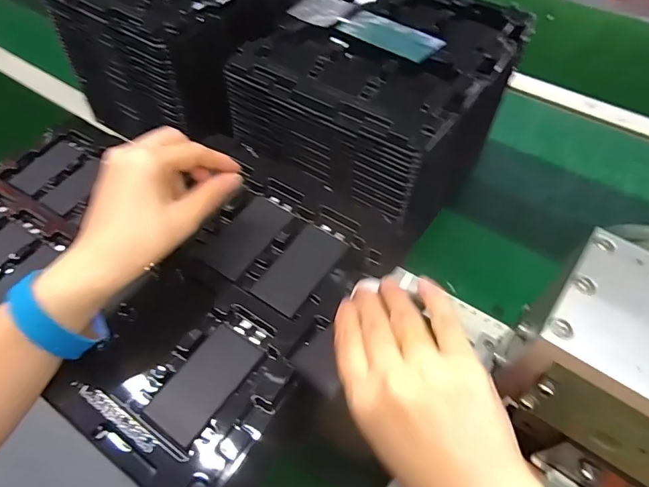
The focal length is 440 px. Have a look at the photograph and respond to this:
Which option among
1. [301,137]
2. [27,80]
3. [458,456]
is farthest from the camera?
[27,80]

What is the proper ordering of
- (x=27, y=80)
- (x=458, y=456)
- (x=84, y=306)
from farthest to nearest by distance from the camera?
(x=27, y=80) > (x=84, y=306) > (x=458, y=456)

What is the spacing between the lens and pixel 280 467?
1.238 feet

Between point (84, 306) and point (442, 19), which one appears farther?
point (442, 19)

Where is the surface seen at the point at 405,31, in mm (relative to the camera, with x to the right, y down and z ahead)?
(84, -221, 478)

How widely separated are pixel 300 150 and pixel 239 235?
120 millimetres

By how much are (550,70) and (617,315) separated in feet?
2.234

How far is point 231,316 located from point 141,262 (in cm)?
8.2

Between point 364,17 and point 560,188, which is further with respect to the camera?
point 560,188

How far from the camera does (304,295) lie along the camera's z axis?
1.129ft

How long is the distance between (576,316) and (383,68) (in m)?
0.314

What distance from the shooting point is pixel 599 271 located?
0.225 m

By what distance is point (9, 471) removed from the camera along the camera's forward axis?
1.912 ft

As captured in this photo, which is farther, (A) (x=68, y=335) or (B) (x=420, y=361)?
(A) (x=68, y=335)

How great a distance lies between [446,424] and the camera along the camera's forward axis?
0.203m

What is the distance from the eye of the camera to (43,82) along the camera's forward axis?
0.854 metres

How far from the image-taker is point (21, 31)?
101.6 centimetres

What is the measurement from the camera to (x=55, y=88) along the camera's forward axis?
2.852 feet

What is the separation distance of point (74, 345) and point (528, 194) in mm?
576

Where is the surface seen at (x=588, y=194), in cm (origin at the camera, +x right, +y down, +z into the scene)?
(34.7, -6.2, 60.2)

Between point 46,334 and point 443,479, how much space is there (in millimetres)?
249

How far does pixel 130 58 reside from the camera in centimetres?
49.1

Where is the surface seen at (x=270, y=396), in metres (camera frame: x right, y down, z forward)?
(-0.038, 0.106, 0.294)
